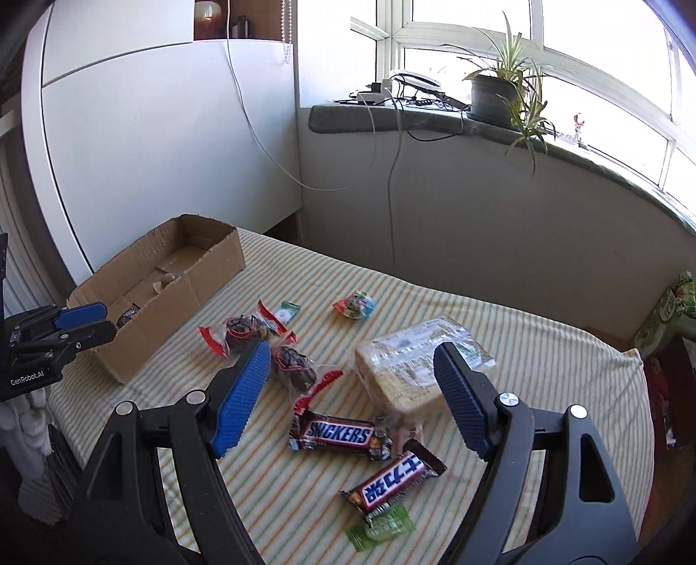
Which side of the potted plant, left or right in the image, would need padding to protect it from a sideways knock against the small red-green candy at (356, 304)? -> left
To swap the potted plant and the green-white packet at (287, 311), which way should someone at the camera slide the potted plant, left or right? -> left
